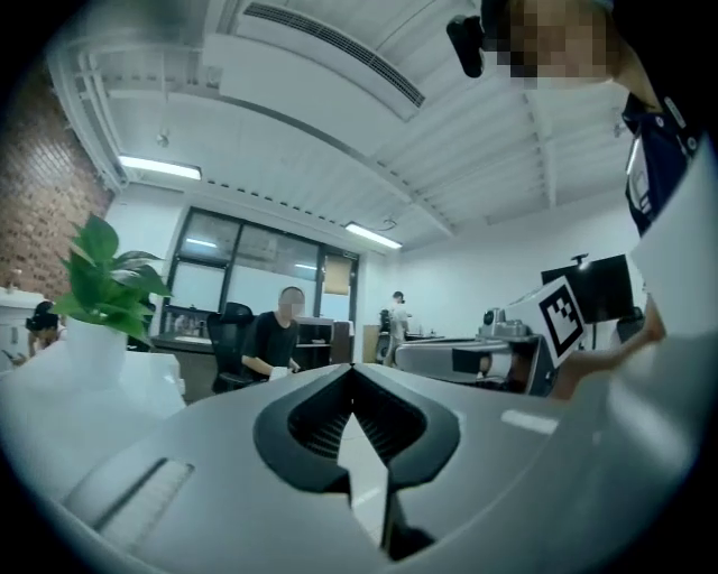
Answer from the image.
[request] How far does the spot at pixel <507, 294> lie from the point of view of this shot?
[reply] 212 centimeters
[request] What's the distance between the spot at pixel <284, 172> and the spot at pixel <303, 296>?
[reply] 179 centimeters
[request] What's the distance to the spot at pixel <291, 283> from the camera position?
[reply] 307 centimeters
